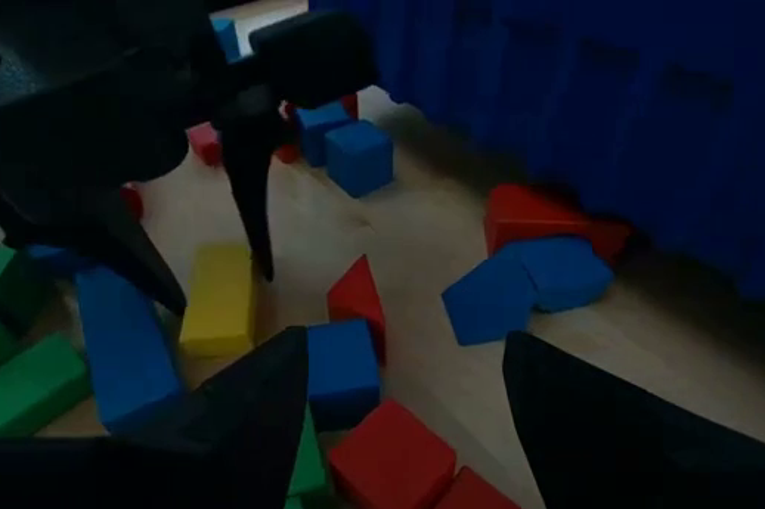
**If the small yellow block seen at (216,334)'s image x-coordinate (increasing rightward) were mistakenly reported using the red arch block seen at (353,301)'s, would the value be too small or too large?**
too large

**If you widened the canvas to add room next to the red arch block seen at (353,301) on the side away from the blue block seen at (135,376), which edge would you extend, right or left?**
right

